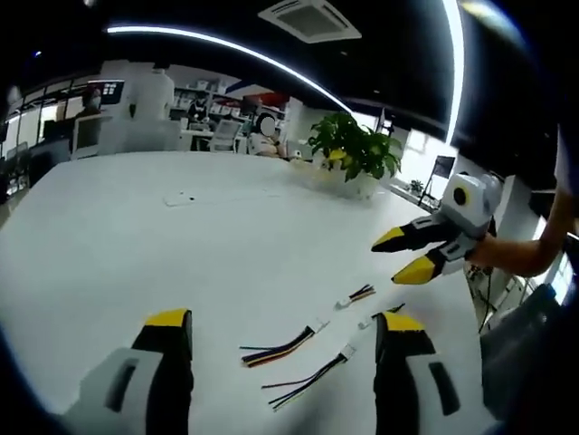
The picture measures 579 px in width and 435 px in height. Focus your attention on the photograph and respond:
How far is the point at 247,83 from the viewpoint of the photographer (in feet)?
14.790

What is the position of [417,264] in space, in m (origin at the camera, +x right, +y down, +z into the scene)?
(0.138, 0.043, 0.167)

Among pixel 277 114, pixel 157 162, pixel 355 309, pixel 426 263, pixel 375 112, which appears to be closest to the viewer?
pixel 426 263

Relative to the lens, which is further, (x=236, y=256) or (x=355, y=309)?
(x=236, y=256)

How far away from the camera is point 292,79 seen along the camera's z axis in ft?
14.767

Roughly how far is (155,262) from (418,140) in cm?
594.4

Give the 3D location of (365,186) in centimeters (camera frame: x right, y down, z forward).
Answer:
(28.3, -14.1, 65.7)

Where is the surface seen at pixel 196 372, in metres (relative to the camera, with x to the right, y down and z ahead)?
(-0.066, 0.106, 0.094)

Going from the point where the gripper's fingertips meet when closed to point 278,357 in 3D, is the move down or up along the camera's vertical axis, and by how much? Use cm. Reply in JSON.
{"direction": "down", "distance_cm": 5.8}

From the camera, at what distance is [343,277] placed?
0.251 m

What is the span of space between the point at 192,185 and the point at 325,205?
1.173 ft

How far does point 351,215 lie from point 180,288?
18.51 inches

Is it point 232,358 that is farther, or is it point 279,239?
point 279,239

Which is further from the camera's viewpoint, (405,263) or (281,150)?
(281,150)

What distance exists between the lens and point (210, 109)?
14.331 feet

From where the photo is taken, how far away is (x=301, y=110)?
228.36 inches

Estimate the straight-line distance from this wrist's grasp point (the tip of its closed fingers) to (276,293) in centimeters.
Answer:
7.6

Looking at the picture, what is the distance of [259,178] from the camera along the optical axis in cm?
60.0

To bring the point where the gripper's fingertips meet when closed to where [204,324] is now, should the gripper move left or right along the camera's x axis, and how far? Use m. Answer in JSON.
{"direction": "left", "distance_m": 0.069}

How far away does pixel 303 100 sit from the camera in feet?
17.873

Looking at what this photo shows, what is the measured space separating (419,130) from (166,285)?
6.063m

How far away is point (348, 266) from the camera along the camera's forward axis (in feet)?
0.916

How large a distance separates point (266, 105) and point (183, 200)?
6208 mm

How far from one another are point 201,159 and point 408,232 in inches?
29.08

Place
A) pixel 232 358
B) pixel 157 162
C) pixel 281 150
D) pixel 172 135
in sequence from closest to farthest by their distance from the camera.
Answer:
pixel 232 358 → pixel 157 162 → pixel 172 135 → pixel 281 150

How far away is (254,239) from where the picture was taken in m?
0.278

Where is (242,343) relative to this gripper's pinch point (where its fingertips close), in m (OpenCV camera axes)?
(-0.036, 0.047, 0.006)
